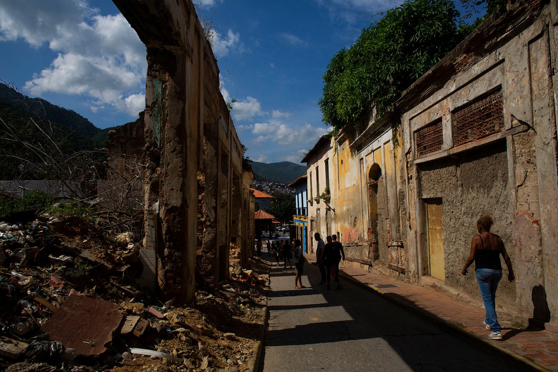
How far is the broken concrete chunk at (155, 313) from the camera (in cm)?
424.6
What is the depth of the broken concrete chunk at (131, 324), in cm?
352.2
